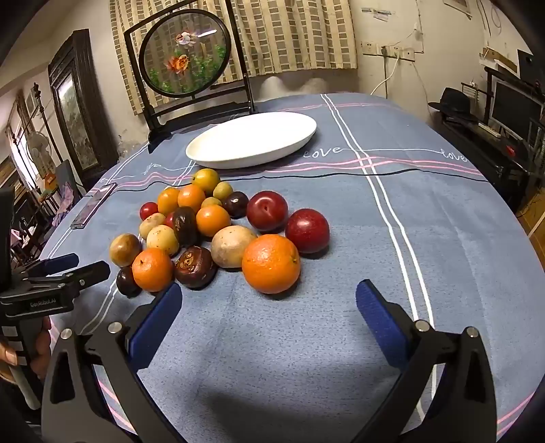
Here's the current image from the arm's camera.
Question: Can you tell how far the cloth at (x=245, y=365) is from the camera in cm? Number only.
Answer: 12.2

Question: Can you tell how far the orange at (x=271, y=262) is from the camera in cm? Number only.
Answer: 14.1

Question: Is the orange at (x=271, y=262)'s width bigger than 2 cm? Yes or no?
Answer: yes

Question: For the log: distance between the cloth at (x=245, y=365) and the orange at (x=271, y=262) in cm? Number only.
Answer: 7.8

